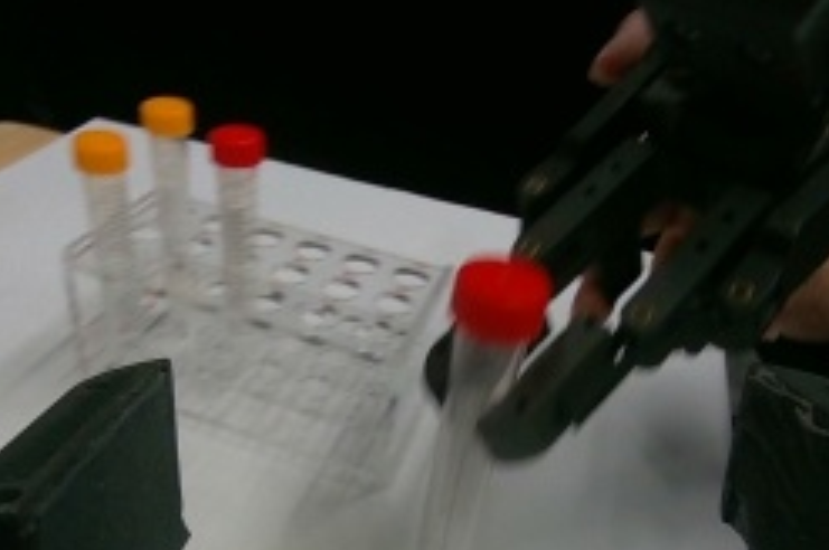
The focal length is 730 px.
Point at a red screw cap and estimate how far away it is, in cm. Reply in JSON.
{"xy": [501, 296], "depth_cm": 15.7}
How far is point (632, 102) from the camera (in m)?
0.206
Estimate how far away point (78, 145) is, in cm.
28.1
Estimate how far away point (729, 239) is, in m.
0.173
